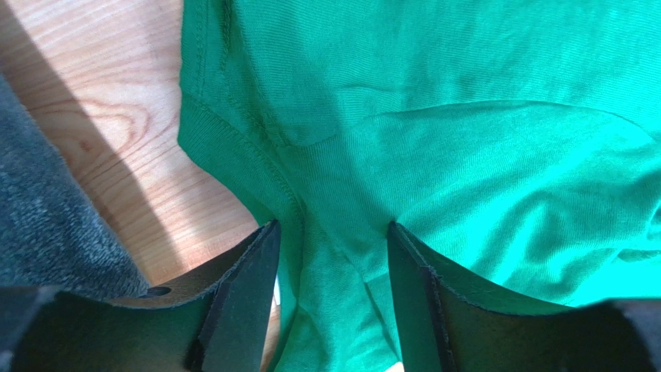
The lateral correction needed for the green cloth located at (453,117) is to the right.
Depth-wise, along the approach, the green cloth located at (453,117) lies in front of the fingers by 2.3 cm.
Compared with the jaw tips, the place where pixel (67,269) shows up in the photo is lower.
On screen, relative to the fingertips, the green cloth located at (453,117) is higher.
